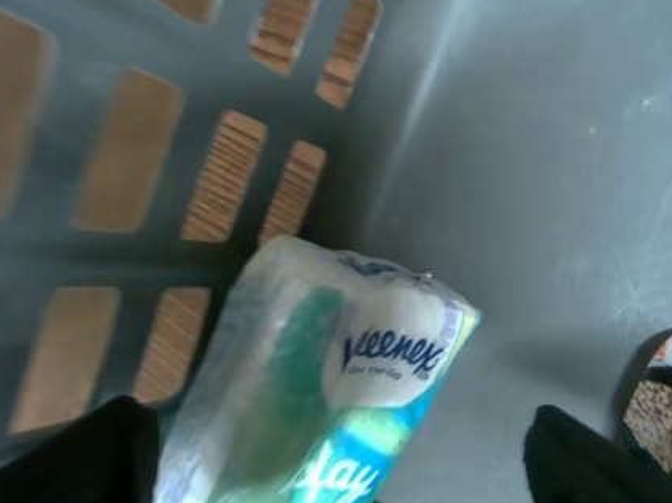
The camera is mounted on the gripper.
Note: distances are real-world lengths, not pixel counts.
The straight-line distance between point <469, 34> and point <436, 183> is 3.8 centimeters.
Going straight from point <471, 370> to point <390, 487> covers 3.9 centimeters.
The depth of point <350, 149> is 12.9 centimeters.
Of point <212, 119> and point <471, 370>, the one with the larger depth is point <471, 370>.
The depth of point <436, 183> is 13.2 centimeters.
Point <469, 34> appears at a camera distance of 12.8 centimeters.
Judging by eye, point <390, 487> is 13.6 centimeters from the camera.
